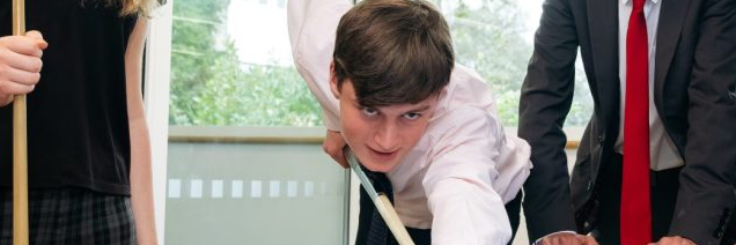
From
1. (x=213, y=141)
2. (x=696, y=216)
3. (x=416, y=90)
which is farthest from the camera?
(x=213, y=141)

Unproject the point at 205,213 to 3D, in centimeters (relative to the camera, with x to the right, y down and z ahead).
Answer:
(-58, 33, 450)

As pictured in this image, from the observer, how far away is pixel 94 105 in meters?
2.26

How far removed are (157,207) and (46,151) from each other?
1.98m

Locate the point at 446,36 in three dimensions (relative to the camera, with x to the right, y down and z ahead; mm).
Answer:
(144, -158, 2206)

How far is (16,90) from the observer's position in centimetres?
190

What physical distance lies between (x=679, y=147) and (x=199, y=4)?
2.09m

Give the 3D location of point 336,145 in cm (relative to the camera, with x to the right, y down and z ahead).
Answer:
(-6, 5, 253)

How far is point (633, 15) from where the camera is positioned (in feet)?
9.52

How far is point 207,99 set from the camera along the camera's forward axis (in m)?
4.49

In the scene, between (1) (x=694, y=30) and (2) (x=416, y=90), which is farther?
(1) (x=694, y=30)

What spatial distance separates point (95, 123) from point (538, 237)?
99 centimetres

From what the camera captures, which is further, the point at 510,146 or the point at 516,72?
the point at 516,72

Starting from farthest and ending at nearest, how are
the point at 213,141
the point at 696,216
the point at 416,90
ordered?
the point at 213,141, the point at 696,216, the point at 416,90

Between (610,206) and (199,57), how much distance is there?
6.20ft

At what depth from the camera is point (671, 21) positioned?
2826 millimetres

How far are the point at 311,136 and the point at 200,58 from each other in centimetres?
86

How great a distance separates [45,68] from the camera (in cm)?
221

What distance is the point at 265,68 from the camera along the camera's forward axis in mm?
4828

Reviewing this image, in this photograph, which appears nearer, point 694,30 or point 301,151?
point 694,30

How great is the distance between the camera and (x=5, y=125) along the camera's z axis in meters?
2.14

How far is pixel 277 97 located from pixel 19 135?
2991mm

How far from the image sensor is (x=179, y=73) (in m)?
4.31
